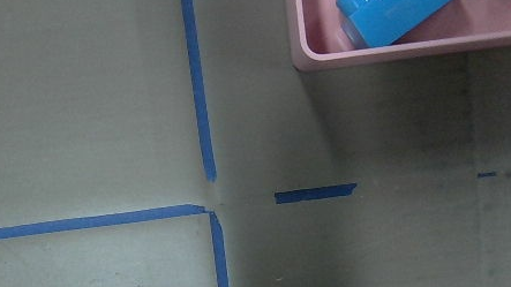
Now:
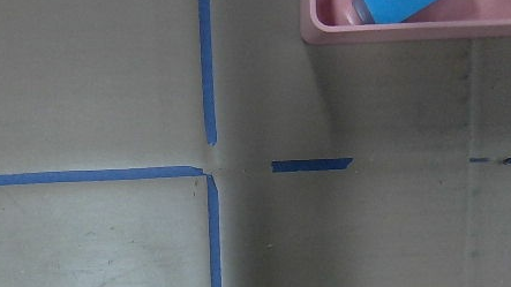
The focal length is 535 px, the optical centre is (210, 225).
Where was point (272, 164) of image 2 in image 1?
[275, 195]
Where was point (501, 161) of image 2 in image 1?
[509, 174]
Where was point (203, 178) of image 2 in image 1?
[206, 215]
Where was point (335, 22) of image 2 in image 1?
[326, 49]
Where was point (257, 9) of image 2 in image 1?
[246, 42]
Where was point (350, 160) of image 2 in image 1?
[354, 186]
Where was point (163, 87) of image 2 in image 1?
[157, 126]
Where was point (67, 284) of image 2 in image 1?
out of view
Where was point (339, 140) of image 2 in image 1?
[341, 165]
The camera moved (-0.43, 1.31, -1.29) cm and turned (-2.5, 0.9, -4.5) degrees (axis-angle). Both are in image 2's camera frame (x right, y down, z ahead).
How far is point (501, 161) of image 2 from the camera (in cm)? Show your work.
Same point in image 1: (509, 174)
Lens distortion: small
With the camera's turn undone = (509, 174) rotated by (2.5, -0.9, 4.5) degrees = (503, 174)
Disparity in y = 174 - 161 = 13 px
Pixels from centre = 174 - 225 = -51 px
Depth = (focal length * move down - pixels from centre * move ahead) / disparity = (535 * 1.31 - (-51) * (-1.29)) / 13 = (700.85 - 65.79) / 13 = 635.06 / 13 = 48.9 cm
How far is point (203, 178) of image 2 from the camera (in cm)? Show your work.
Same point in image 1: (206, 215)
Lens distortion: small
With the camera's turn undone = (206, 215) rotated by (2.5, -0.9, 4.5) degrees = (199, 191)
Disparity in y = 191 - 178 = 13 px
Pixels from centre = 191 - 225 = -34 px
Depth = (focal length * move down - pixels from centre * move ahead) / disparity = (535 * 1.31 - (-34) * (-1.29)) / 13 = (700.85 - 43.86) / 13 = 656.99 / 13 = 50.5 cm
